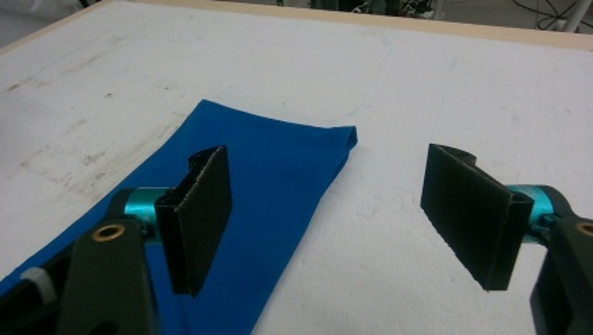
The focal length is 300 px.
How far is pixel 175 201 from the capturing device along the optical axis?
75 mm

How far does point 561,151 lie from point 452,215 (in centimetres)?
21.0

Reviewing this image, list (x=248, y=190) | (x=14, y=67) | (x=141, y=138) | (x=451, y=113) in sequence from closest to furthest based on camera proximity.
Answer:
(x=248, y=190)
(x=451, y=113)
(x=141, y=138)
(x=14, y=67)

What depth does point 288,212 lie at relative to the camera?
22.0 centimetres

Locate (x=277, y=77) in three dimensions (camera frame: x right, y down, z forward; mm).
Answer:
(-20, -105, 351)

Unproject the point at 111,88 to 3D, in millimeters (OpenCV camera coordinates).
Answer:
(-236, -102, 386)

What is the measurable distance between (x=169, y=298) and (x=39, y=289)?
134 mm

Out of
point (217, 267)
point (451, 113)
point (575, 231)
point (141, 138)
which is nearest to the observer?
point (575, 231)

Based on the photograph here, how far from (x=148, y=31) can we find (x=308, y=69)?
31.4cm

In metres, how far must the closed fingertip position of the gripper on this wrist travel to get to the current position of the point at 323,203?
0.120

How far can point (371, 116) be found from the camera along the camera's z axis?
0.941 feet

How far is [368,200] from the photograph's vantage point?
0.226 metres

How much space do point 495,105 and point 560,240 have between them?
0.260 meters

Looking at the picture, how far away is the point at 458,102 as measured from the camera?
286 millimetres

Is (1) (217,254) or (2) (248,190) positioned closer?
(1) (217,254)

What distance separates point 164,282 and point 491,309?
194 mm

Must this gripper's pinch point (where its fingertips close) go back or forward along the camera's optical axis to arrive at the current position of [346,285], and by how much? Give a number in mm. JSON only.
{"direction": "forward", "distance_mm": 74}

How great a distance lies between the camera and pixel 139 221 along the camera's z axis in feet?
0.253

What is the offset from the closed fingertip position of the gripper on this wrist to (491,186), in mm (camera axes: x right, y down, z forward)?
(41, -4, -35)

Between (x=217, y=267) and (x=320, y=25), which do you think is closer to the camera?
(x=217, y=267)

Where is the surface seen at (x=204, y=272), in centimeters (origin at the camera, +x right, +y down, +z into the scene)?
(-2.6, 3.0, 8.6)

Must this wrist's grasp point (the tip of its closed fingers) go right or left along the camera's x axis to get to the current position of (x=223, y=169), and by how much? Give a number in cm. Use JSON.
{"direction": "left", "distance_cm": 3.4}

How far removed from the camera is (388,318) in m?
0.170

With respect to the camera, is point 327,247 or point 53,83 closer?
point 327,247

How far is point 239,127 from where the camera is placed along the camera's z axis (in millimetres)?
284

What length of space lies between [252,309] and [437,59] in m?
0.319

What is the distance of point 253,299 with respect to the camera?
0.598 ft
